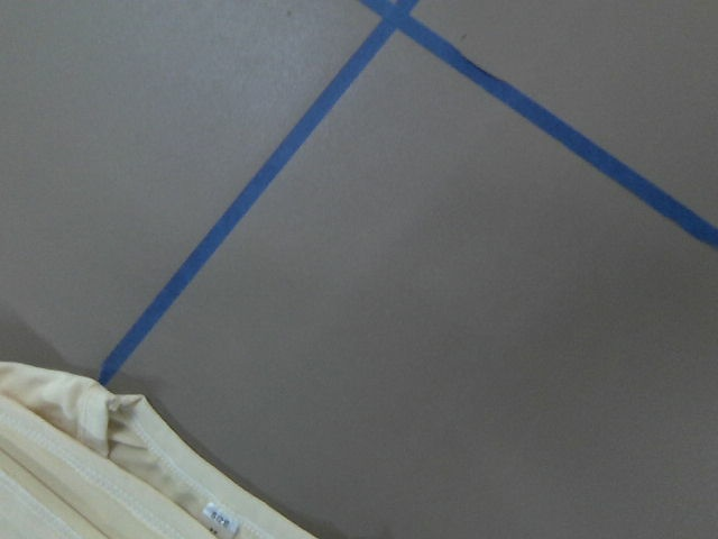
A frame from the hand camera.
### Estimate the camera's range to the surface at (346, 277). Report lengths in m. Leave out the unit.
0.274

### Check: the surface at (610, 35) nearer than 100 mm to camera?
No.

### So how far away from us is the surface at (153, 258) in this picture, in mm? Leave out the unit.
294

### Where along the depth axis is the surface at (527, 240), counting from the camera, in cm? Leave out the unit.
26.0

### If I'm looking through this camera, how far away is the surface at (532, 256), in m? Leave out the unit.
0.259

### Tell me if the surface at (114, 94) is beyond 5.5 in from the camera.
Yes.

